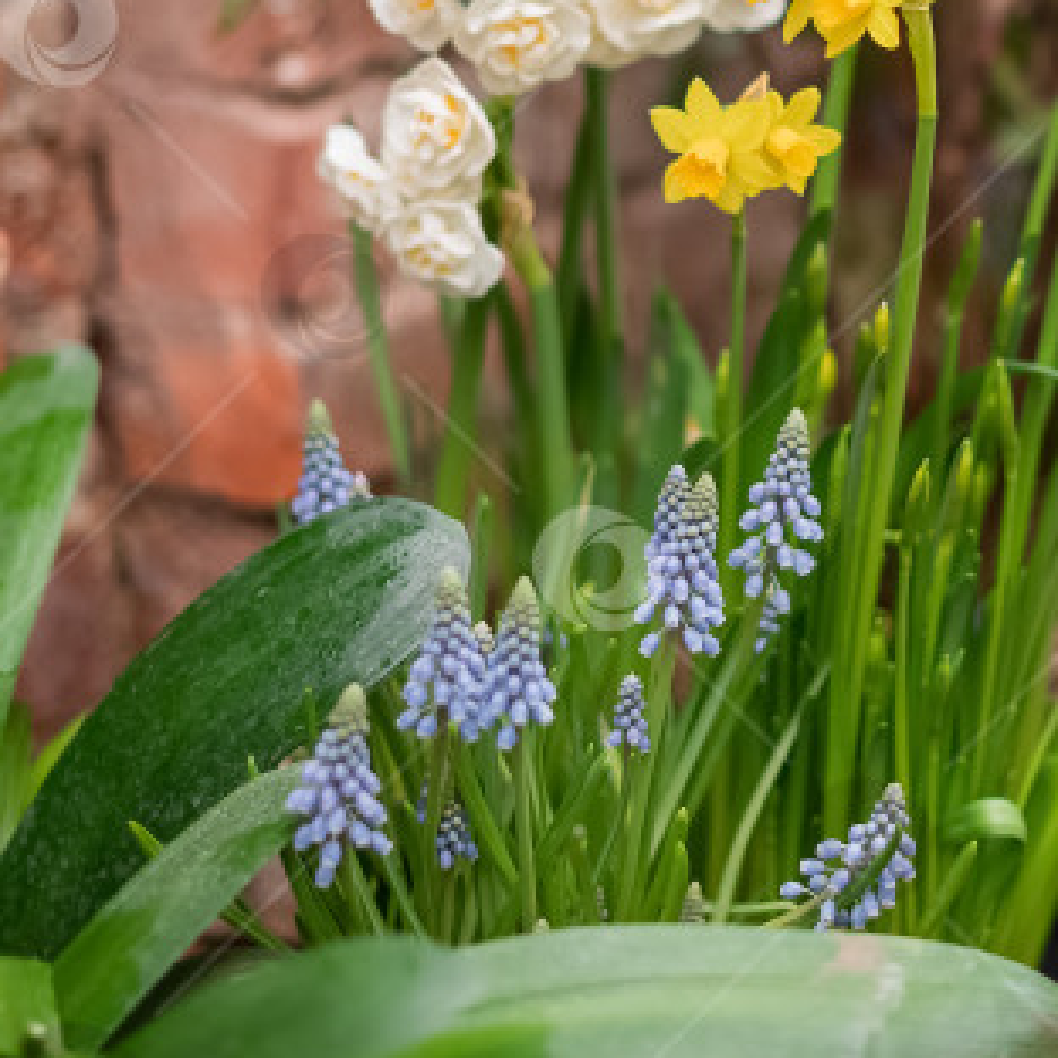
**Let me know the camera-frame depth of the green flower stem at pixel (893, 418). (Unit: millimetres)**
900 mm.

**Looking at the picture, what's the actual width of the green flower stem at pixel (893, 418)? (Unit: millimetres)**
6 mm.

